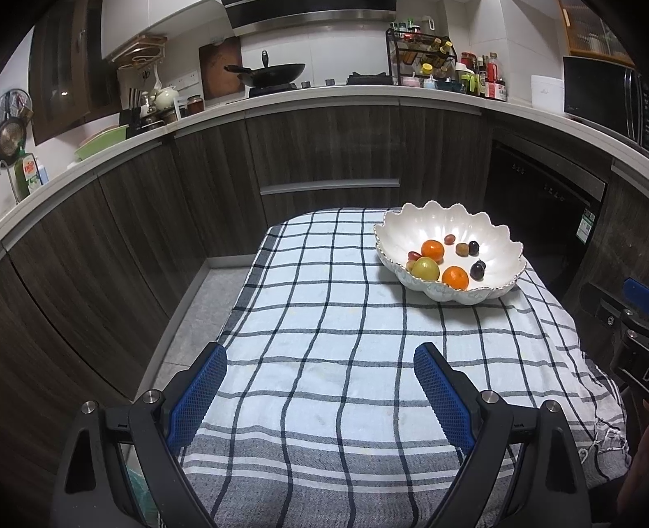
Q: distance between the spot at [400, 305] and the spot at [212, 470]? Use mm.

Roughly 351 millimeters

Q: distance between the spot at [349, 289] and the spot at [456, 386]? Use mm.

Roughly 345 millimeters

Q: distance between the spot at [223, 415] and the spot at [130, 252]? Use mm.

Roughly 765 millimeters

